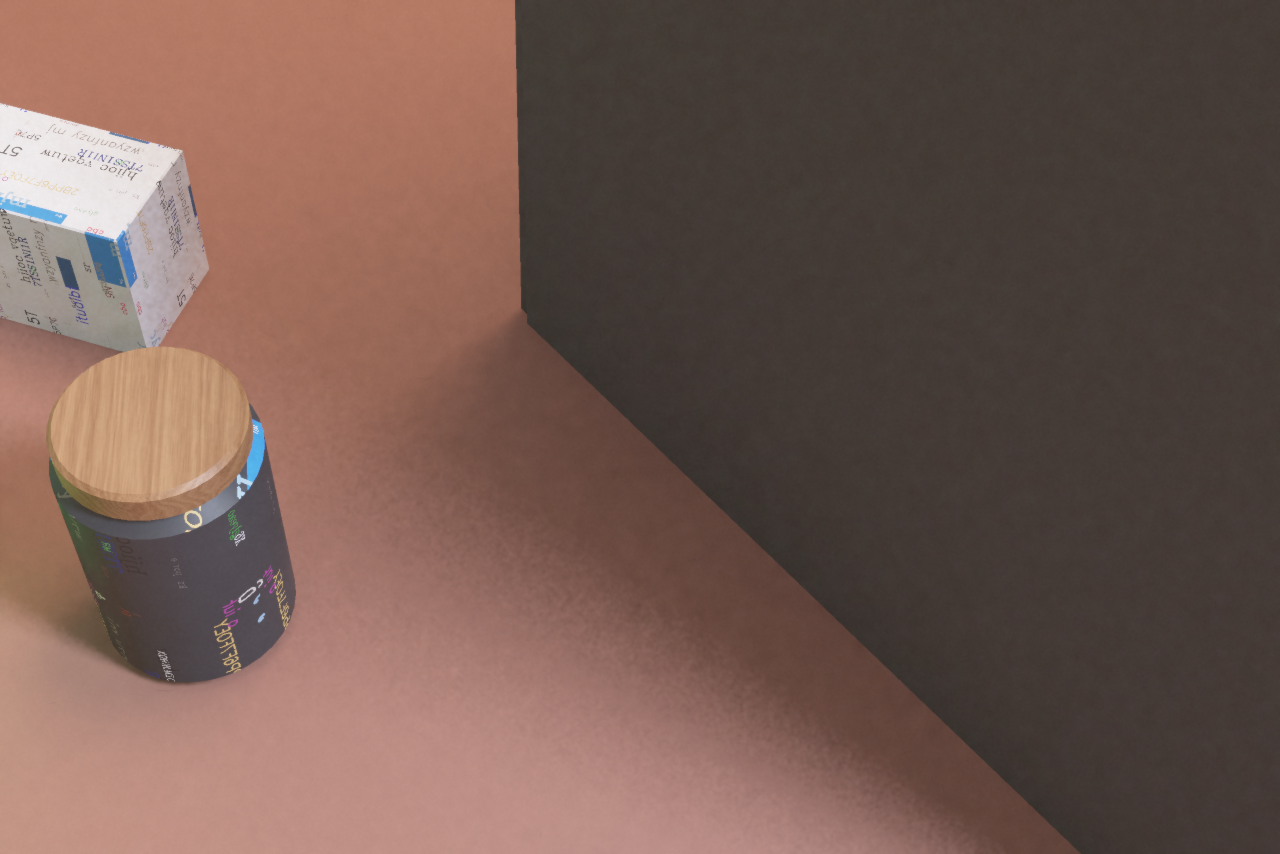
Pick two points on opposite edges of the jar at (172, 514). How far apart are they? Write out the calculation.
Actual size: about 7.5 cm
Opposite edges: (76, 551), (272, 476)
Apparent size = sqrt((272 - 76)^2 + (551 - 476)^2) = 210 px
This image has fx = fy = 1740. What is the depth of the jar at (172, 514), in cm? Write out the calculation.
Depth = focal length * actual size / apparent size = 1740 * 7.5 / 210 = 62.1 cm
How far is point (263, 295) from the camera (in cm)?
82.7
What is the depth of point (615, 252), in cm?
71.8
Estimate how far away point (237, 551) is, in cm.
64.1
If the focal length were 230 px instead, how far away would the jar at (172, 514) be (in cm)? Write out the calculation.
Depth = focal length * actual size / apparent size = 230 * 7.5 / 210 = 8.2 cm
